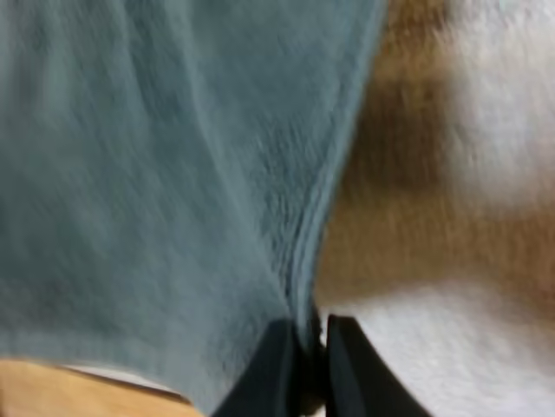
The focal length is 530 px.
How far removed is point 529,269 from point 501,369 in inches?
1.50

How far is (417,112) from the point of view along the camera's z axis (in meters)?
0.182

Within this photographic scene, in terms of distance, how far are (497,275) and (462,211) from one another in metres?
0.024

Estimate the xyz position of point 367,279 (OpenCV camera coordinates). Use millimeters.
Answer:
(33, 24, 207)

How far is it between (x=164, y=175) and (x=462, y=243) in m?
0.104

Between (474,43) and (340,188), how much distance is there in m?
0.068

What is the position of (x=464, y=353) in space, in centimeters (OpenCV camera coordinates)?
(6.5, 4.9, 19.2)

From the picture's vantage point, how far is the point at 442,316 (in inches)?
7.60

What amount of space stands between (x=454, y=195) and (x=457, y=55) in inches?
1.80

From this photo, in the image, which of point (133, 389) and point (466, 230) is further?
point (133, 389)

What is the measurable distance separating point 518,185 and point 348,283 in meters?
0.074

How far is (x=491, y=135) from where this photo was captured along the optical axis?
0.561 feet

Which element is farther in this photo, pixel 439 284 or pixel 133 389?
pixel 133 389

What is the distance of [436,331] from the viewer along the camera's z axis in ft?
0.641

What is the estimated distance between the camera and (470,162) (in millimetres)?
176

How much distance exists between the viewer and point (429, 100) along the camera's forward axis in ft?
0.587

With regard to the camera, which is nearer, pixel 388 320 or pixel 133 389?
pixel 388 320

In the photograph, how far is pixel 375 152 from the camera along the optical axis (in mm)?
193

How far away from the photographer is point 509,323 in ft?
0.594

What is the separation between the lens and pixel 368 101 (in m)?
0.190

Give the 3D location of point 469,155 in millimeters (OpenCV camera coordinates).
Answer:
(61, -20, 176)
